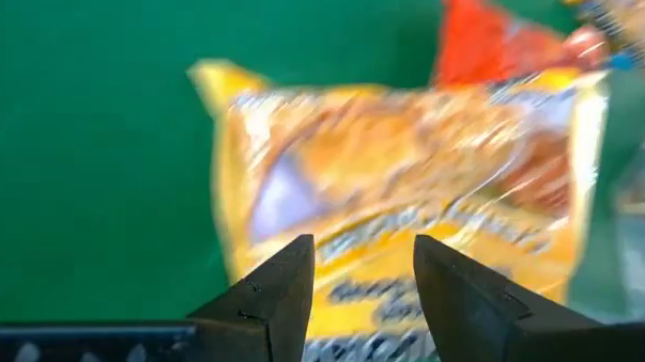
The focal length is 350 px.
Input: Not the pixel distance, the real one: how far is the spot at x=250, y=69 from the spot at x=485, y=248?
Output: 112 millimetres
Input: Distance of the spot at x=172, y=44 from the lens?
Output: 122 millimetres
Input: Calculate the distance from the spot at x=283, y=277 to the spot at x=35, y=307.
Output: 94 millimetres
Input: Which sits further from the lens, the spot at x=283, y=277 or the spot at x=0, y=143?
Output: the spot at x=0, y=143
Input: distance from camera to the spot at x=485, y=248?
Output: 125 millimetres
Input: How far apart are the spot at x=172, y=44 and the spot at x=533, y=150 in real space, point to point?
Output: 133 millimetres
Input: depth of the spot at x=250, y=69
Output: 136 millimetres
